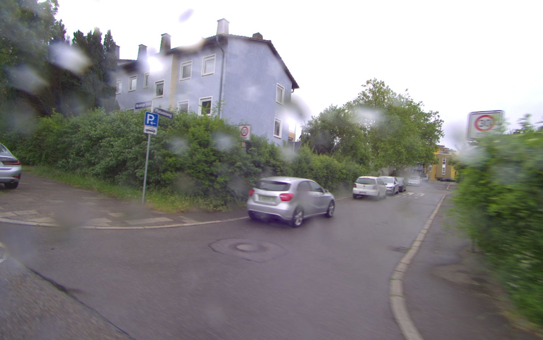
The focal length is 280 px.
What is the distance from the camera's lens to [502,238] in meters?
4.21

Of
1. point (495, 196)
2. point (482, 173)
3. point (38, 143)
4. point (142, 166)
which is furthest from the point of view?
point (38, 143)

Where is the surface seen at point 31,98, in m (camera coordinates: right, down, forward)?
(-14.48, -4.58, 16.76)

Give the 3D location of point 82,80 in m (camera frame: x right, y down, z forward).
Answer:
(-11.51, -5.61, 16.88)

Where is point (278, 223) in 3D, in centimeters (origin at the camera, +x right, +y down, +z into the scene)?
(19, 139, 880)

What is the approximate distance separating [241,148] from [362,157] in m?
20.1

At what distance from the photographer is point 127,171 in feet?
34.6

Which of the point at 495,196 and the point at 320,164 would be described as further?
the point at 320,164

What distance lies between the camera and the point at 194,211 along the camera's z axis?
922cm

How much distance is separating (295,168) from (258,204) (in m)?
6.14

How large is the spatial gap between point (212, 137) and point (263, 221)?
3.35m

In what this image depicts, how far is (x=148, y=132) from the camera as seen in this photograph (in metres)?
8.80

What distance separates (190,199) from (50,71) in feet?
51.8

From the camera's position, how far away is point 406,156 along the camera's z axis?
1698 inches

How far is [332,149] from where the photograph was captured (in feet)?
91.8

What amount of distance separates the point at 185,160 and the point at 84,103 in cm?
1231

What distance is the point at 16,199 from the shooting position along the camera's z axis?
304 inches

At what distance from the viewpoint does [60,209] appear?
7072 millimetres

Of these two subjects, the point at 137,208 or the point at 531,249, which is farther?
the point at 137,208

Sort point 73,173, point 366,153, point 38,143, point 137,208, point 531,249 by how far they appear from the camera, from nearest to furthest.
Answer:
point 531,249 < point 137,208 < point 73,173 < point 38,143 < point 366,153

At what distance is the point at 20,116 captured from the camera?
18.0 metres

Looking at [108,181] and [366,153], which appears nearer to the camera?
[108,181]

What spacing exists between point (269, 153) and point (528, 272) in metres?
9.77
